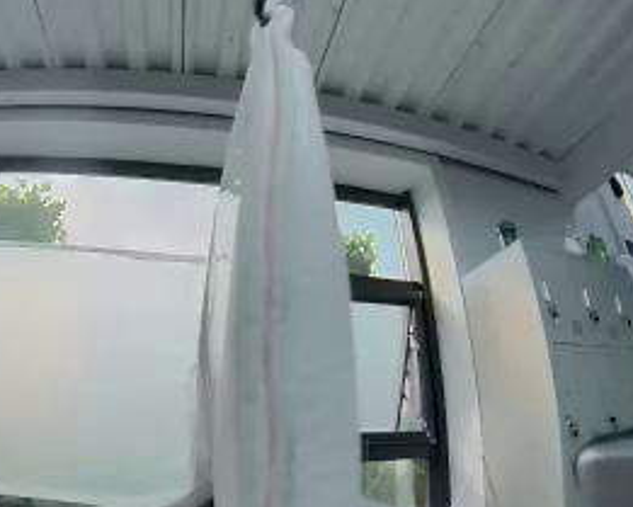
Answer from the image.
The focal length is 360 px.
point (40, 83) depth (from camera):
1.49 m
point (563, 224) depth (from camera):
2.44 m
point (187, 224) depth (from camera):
1.87 m
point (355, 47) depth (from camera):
1.82 m
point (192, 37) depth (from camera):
1.64 m
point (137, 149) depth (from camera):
1.83 m
